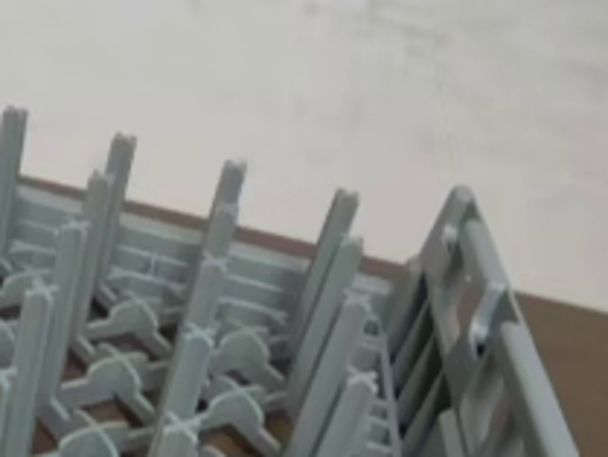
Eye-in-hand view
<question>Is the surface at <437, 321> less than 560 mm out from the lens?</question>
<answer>Yes.</answer>
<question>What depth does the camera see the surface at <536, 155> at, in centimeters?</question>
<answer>62.6 cm.</answer>
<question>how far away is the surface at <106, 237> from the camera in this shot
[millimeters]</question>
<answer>459 mm.</answer>
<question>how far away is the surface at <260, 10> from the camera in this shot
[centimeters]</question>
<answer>58.0 cm.</answer>
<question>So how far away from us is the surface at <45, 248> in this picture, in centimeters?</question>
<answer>48.7 cm.</answer>
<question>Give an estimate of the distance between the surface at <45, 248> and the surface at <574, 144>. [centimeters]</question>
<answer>32.5 cm.</answer>
